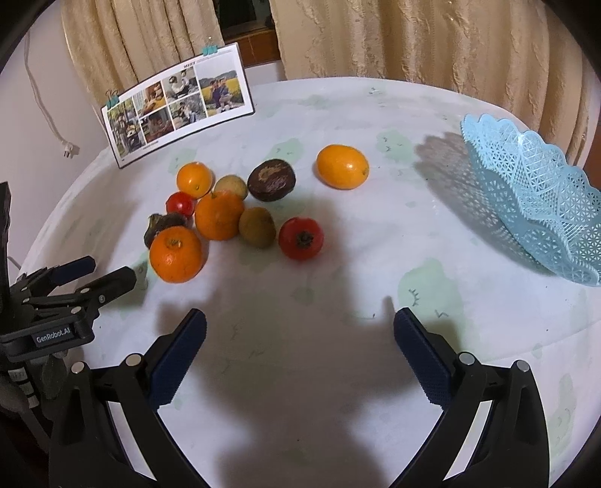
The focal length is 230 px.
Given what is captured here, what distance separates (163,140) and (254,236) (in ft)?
1.125

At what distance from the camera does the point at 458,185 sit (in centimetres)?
17.1

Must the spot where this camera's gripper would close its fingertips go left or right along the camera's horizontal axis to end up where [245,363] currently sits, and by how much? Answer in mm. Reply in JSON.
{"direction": "left", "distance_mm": 30}

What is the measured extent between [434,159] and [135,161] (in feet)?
1.571

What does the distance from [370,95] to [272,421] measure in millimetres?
456

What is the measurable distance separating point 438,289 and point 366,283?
0.046m

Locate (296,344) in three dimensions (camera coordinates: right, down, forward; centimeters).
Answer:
(-0.1, 5.3, 11.8)

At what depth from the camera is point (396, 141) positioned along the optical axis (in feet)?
0.747

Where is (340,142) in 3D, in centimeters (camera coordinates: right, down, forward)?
(4.7, -11.6, 23.7)

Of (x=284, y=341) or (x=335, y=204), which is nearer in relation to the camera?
(x=284, y=341)

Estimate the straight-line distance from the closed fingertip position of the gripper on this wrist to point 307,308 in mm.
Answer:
4

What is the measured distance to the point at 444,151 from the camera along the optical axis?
0.209 metres

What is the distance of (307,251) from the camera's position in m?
0.136

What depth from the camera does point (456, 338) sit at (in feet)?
0.328

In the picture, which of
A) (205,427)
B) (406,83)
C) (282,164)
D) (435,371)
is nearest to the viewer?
(435,371)

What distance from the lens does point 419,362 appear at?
0.076 meters

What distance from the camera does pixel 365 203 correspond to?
173mm

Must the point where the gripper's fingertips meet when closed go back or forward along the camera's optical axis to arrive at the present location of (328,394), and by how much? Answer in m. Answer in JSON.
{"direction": "back", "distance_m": 0.031}

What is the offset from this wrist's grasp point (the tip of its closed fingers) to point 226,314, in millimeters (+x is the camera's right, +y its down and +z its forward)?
(-45, 6, 5)

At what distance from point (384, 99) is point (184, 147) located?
1.122 ft

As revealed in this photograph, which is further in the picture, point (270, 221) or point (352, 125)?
point (352, 125)

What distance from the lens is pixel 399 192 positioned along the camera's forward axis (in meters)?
0.175

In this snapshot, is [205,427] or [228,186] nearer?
[205,427]

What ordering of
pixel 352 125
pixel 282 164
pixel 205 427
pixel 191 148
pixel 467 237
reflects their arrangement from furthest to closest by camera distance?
pixel 191 148
pixel 352 125
pixel 282 164
pixel 467 237
pixel 205 427

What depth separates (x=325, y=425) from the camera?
0.088 metres

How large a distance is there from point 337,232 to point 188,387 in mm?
142

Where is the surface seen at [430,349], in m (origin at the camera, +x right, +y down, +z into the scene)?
(0.050, 0.039, 0.070)
